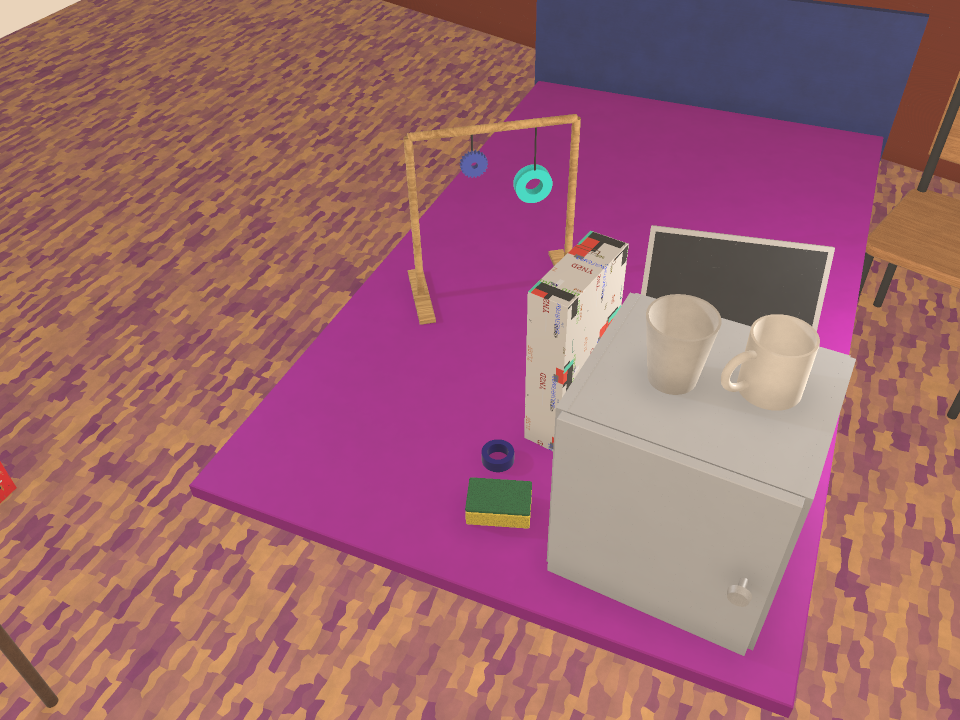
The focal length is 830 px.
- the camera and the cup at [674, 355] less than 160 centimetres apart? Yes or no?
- Yes
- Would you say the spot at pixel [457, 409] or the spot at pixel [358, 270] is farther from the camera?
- The spot at pixel [358, 270]
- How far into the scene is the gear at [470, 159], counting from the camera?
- 140 centimetres
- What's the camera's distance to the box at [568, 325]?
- 113 centimetres
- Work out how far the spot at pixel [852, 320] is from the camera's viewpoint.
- 152 centimetres
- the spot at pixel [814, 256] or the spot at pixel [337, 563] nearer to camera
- The spot at pixel [814, 256]
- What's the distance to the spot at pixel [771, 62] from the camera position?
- 201 centimetres
